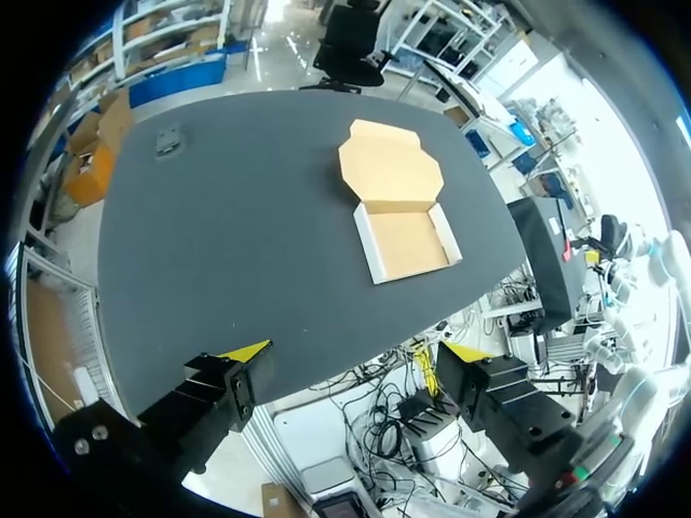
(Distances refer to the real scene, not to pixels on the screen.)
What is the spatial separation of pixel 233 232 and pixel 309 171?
0.195 metres

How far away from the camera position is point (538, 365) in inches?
47.59

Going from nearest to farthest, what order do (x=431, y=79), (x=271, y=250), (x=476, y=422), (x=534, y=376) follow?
(x=476, y=422), (x=271, y=250), (x=534, y=376), (x=431, y=79)

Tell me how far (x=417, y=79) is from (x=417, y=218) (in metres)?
1.749

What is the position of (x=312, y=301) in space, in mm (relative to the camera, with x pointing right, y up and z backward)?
(-68, -54, -352)

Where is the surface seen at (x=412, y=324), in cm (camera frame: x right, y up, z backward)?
(10.7, -10.7, -40.7)

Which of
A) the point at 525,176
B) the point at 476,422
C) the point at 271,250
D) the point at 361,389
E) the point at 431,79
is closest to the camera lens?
the point at 476,422

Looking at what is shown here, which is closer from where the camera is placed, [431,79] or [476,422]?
[476,422]

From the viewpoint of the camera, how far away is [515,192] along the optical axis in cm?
252.2

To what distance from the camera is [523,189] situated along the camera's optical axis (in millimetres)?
2623

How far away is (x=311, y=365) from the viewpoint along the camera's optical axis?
12.62 inches

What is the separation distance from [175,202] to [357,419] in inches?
43.01

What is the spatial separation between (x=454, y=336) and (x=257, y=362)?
1511mm

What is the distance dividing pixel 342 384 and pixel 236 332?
86.9 cm

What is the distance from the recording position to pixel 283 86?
1504 mm

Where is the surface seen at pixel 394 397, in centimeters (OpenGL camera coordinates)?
(19.8, -66.6, -101.1)

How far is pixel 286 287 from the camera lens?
343mm

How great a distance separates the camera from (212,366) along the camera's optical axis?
0.071m

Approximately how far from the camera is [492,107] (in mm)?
1149

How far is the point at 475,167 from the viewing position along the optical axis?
70.2cm

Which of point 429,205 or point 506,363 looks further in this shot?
point 429,205

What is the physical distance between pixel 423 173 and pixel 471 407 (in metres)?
0.493

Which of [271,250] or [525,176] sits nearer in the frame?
[271,250]
